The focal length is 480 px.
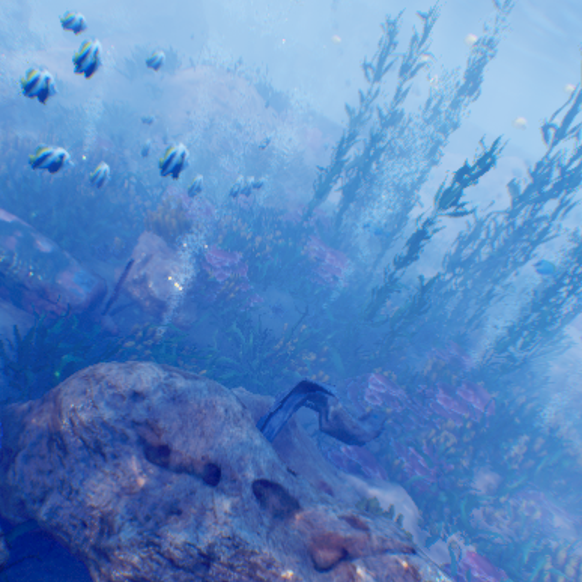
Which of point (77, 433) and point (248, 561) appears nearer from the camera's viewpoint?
point (248, 561)

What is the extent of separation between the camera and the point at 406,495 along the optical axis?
9266 millimetres

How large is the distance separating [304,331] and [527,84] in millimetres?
58399

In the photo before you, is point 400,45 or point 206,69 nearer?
point 206,69

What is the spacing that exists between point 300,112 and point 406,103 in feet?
64.8

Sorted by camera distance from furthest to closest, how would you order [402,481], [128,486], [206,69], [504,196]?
[504,196] → [206,69] → [402,481] → [128,486]

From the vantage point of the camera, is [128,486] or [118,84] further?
[118,84]

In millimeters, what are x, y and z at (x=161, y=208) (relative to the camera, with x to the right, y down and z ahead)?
(-3074, -1877, 11420)

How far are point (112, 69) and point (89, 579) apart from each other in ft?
74.2

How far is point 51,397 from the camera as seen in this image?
19.7 ft

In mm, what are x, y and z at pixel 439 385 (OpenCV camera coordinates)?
(3356, 2221, 11094)

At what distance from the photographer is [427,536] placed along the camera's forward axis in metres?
8.75

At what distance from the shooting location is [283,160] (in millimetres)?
23694

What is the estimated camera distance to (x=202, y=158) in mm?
19983

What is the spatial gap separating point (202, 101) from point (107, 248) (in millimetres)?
13374

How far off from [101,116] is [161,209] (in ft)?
33.2

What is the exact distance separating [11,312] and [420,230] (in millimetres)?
8582

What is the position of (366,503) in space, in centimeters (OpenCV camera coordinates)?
(122, 351, 765)

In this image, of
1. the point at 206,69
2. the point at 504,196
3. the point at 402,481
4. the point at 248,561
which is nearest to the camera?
the point at 248,561

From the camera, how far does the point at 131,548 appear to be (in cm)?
477

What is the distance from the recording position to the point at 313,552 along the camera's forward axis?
495 cm

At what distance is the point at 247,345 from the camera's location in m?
11.3

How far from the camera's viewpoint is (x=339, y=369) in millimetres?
12164
